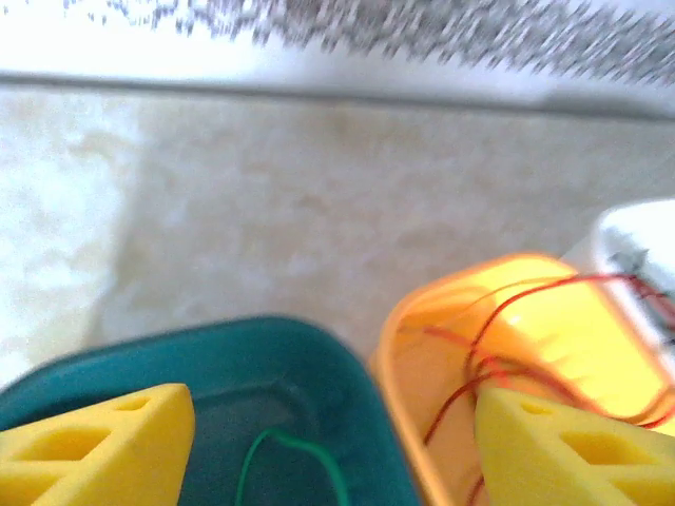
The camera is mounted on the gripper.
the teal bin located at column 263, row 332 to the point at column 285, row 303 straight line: 78 millimetres
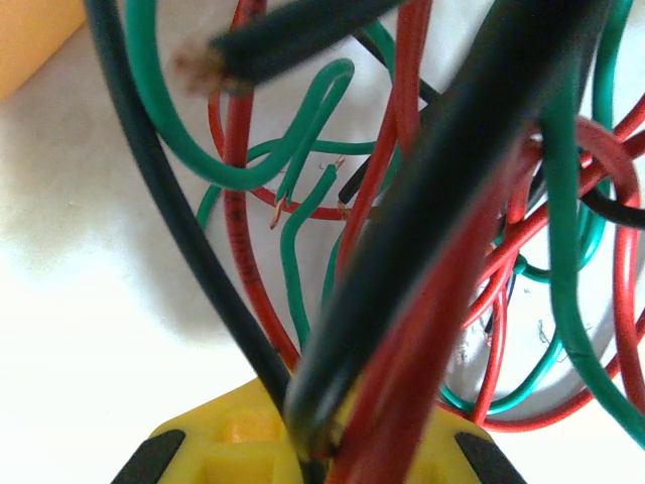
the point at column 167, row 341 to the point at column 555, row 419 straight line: 109 millimetres
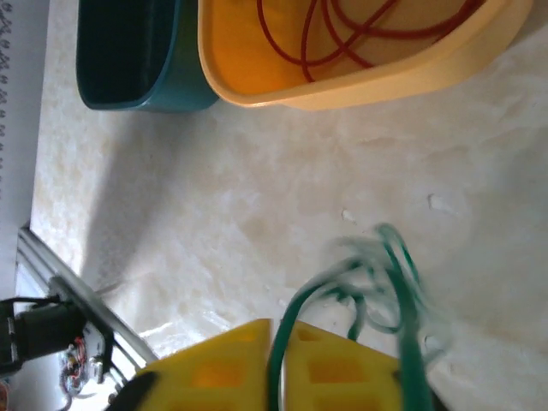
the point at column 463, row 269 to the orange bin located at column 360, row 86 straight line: 103 millimetres
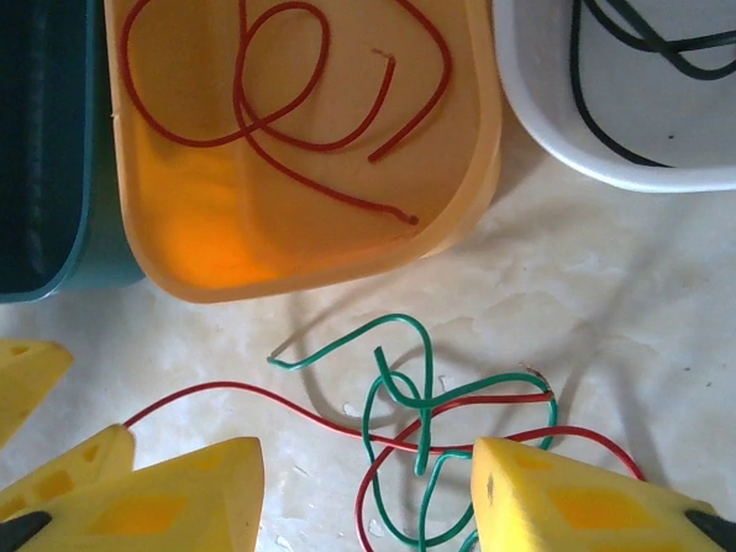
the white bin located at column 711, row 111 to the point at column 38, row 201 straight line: 391 millimetres
